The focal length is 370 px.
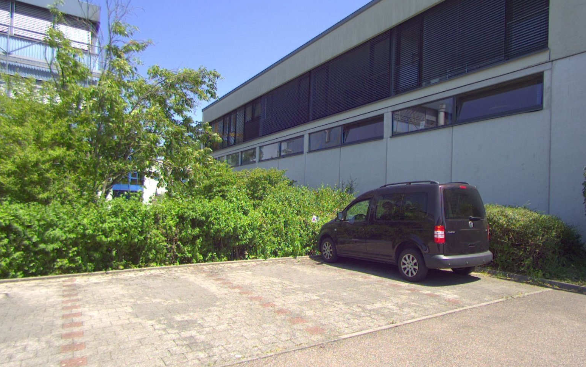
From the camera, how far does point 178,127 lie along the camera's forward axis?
36.7 feet

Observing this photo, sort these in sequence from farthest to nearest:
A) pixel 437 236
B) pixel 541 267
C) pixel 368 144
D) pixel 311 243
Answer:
pixel 368 144 → pixel 311 243 → pixel 541 267 → pixel 437 236

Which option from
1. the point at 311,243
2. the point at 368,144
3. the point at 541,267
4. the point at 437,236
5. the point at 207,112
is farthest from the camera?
the point at 207,112

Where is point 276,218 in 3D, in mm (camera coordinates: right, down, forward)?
(-445, 921, 10057)

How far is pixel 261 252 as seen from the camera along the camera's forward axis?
9.44 m

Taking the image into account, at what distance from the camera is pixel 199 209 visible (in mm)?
8556

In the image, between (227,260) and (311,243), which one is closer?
(227,260)

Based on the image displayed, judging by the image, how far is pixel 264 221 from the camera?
388 inches

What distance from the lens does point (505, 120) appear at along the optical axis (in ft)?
33.9

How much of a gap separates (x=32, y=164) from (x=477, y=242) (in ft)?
29.0

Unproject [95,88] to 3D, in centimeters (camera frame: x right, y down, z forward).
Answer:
(-397, -184, 770)

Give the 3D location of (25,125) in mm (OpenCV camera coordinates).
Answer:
(-5656, -1179, 8119)

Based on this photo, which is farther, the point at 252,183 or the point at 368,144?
the point at 252,183

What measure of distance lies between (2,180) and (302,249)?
654 cm

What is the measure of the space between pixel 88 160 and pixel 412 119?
10.7 m

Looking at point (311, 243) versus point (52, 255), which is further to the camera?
point (311, 243)

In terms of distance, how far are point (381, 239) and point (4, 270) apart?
23.5 feet

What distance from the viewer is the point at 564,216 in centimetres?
893

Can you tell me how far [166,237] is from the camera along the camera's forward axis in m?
8.83

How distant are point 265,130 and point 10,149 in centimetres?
1683

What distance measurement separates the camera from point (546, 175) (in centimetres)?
936

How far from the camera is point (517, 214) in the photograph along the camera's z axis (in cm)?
765

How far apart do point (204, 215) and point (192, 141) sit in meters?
3.70
